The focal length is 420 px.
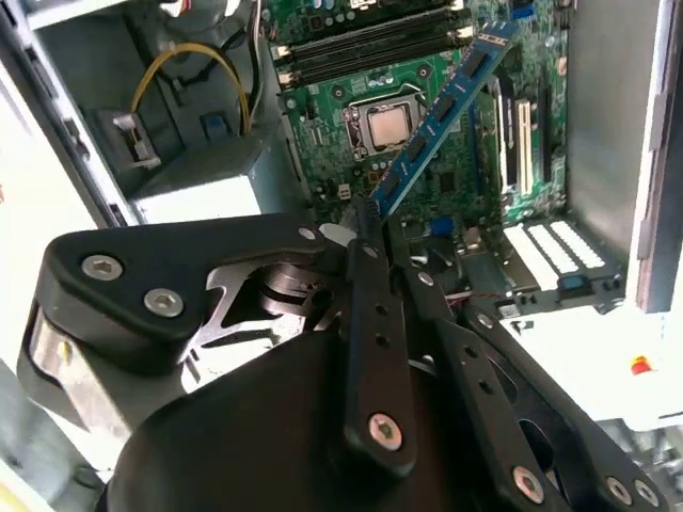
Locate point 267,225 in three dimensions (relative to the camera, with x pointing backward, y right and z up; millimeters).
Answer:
(-111, -19, 7)

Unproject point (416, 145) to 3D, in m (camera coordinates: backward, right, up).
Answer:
(-0.166, 0.030, 0.042)

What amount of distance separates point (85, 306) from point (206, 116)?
0.36 m

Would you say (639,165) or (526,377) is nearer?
(526,377)

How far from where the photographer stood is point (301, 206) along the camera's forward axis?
41.3cm

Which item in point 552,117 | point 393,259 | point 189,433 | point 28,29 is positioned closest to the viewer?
point 189,433

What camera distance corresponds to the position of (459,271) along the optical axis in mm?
334

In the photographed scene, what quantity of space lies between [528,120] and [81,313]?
1.245 feet

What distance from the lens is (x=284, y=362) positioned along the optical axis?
0.263ft

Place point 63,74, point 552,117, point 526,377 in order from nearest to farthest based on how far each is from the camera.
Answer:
1. point 526,377
2. point 63,74
3. point 552,117

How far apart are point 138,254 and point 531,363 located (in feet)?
0.32

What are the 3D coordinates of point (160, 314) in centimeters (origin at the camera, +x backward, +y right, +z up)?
(-7.3, -3.1, -1.1)

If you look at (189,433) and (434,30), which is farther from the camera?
(434,30)

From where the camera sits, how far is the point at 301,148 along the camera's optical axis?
1.305 feet

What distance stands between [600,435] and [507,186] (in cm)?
27.3

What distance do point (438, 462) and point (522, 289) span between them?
29.5cm

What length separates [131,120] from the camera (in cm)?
25.0

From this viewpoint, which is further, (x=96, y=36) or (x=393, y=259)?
(x=96, y=36)

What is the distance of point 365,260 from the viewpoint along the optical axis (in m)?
0.12

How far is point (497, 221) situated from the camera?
362 mm

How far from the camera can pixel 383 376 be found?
3.03 inches

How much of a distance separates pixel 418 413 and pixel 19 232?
53.8 centimetres

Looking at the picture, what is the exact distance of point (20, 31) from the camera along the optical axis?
0.710 feet
